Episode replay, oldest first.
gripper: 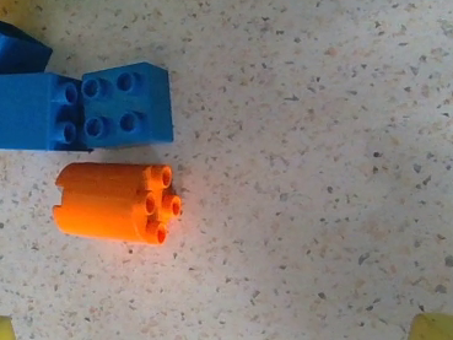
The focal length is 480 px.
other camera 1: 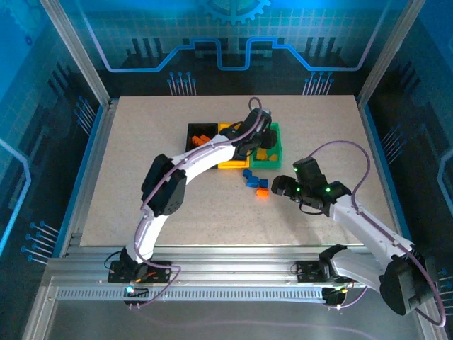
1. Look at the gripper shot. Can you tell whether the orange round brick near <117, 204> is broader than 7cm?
No.
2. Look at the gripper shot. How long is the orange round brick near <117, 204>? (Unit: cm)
4.9cm.
